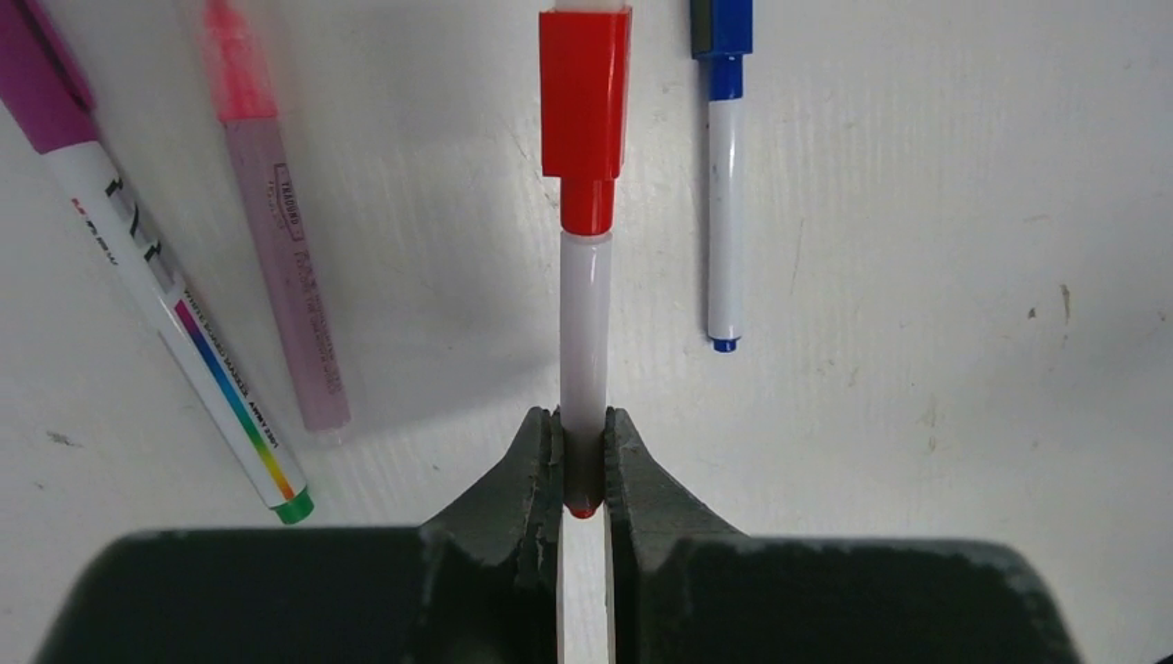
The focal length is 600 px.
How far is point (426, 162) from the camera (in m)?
0.15
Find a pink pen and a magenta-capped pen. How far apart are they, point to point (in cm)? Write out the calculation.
Pink pen: at (299, 332), depth ~ 14.6 cm
Magenta-capped pen: at (179, 346), depth ~ 13.7 cm
Difference in the image plane ~ 2.4 cm
Depth difference = 14.6 - 13.7 = 0.9 cm
Straight-line distance = sqrt(difference in the image plane**2 + depth difference**2) = sqrt(2.4**2 + 0.9**2) = 2.6 cm
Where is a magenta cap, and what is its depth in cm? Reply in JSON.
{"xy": [43, 85], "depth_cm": 11.6}
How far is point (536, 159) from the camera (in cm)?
15.4
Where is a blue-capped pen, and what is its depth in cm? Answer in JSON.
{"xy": [721, 206], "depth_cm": 16.7}
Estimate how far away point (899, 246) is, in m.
0.19
